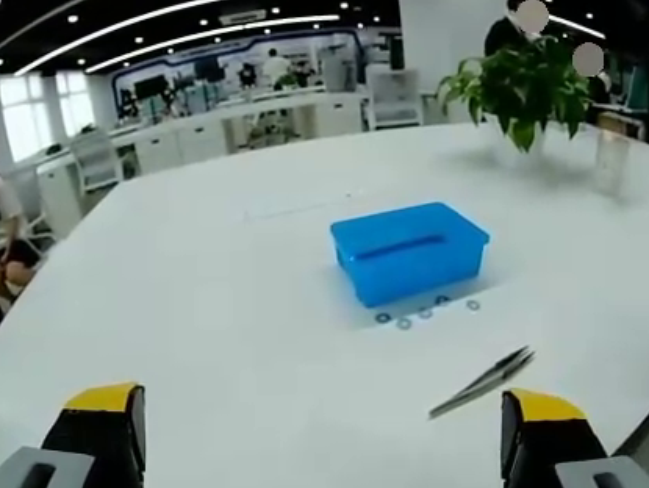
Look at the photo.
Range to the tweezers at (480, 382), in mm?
246mm or so.
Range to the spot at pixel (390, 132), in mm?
1133mm or so.
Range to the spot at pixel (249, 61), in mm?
4939mm or so.
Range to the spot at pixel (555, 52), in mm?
505mm or so.
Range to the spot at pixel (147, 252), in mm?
520mm or so.
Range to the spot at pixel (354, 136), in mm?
1099mm or so.
